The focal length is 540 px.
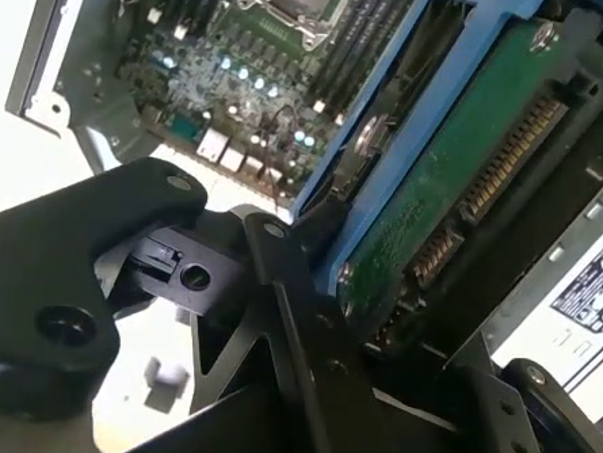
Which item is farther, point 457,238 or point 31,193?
point 31,193

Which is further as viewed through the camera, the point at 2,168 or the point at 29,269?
the point at 2,168

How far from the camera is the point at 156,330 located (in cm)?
57.8

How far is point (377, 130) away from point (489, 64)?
5.1cm

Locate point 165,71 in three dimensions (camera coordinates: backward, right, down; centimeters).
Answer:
(-44.7, -10.7, -12.4)

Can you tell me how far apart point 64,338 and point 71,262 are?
1.3 centimetres

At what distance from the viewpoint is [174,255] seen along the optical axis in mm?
109

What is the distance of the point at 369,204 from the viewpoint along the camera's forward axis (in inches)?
5.31

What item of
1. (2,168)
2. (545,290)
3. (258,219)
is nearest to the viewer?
(258,219)

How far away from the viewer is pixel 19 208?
0.087 meters

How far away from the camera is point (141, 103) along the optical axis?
453 millimetres

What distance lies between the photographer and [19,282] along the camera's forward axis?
0.243 feet

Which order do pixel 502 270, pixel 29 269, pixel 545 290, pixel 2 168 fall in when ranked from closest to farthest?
1. pixel 29 269
2. pixel 502 270
3. pixel 545 290
4. pixel 2 168

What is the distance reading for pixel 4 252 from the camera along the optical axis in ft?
0.255

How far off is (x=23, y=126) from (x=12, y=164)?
0.216 meters

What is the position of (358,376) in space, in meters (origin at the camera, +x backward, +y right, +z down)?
(-0.083, 0.009, 0.024)

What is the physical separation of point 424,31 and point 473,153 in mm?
73

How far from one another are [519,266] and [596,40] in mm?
42

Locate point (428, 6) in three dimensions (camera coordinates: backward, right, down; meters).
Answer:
(-0.168, 0.040, -0.068)

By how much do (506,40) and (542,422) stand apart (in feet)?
0.265

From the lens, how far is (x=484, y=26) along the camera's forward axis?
11.9 cm

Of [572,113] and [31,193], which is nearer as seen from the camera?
[572,113]

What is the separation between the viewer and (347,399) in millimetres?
77
